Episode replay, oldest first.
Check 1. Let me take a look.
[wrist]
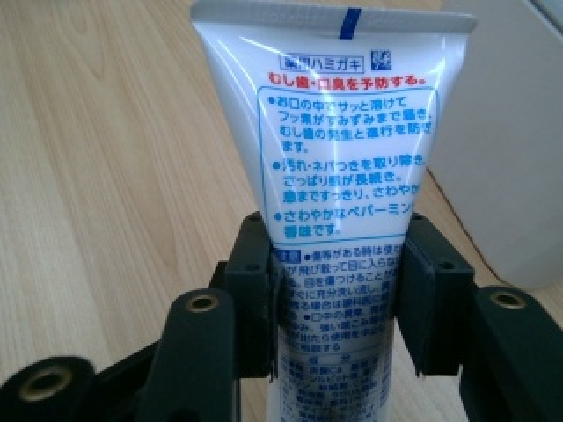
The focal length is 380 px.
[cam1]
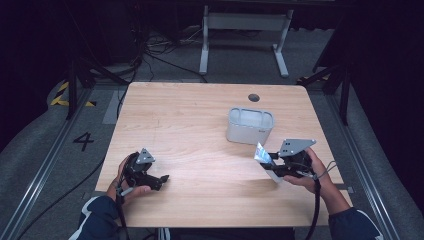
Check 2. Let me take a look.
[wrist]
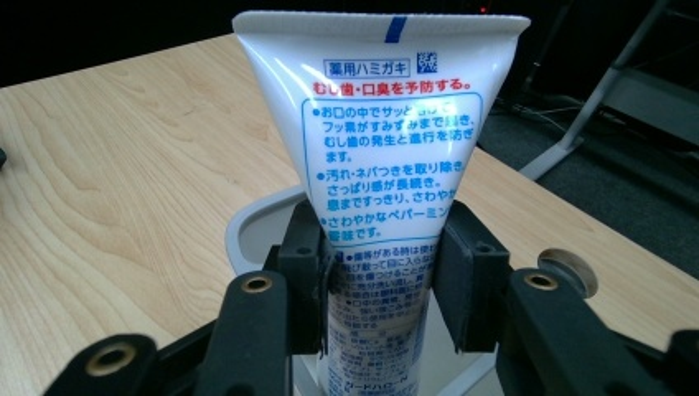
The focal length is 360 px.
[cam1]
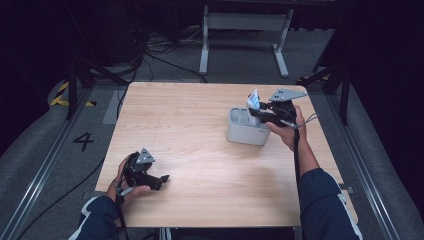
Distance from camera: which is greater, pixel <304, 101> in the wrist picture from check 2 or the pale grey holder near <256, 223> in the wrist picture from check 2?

Between the pale grey holder near <256, 223> in the wrist picture from check 2 and pixel <304, 101> in the wrist picture from check 2, the one that lies farther from the camera is the pale grey holder near <256, 223> in the wrist picture from check 2.

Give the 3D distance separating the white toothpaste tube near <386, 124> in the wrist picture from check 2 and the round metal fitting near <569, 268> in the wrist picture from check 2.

The direct distance between the white toothpaste tube near <386, 124> in the wrist picture from check 2 and the round metal fitting near <569, 268> in the wrist picture from check 2 works out to 31.3 cm.

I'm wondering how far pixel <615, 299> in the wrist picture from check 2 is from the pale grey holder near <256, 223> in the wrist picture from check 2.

Pixel <615, 299> in the wrist picture from check 2 lies at a distance from the pale grey holder near <256, 223> in the wrist picture from check 2 of about 30.3 cm.

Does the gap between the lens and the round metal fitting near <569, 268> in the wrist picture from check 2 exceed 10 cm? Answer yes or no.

yes

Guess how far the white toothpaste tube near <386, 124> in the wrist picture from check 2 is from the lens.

The white toothpaste tube near <386, 124> in the wrist picture from check 2 appears at a camera distance of 7.7 cm.

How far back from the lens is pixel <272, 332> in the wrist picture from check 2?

Pixel <272, 332> in the wrist picture from check 2 is at a depth of 5.7 cm.

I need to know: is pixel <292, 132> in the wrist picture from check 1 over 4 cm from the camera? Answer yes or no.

yes

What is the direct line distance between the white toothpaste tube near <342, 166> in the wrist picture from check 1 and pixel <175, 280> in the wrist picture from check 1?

The direct distance between the white toothpaste tube near <342, 166> in the wrist picture from check 1 and pixel <175, 280> in the wrist picture from check 1 works out to 13.8 cm.

